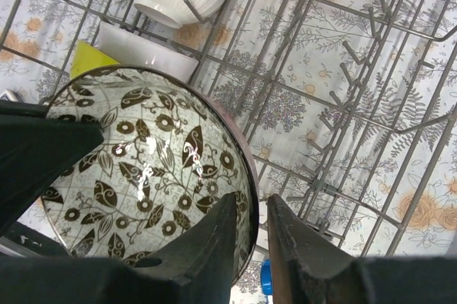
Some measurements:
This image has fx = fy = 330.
Hit the patterned bowl located at x=141, y=189 sideways toward the nearest side edge of the frame. Which way is that, left or right? Answer: Left.
To reach the patterned bowl located at x=141, y=189 from the image centre, should the gripper move towards or away from the image's right edge? Answer: Away from.
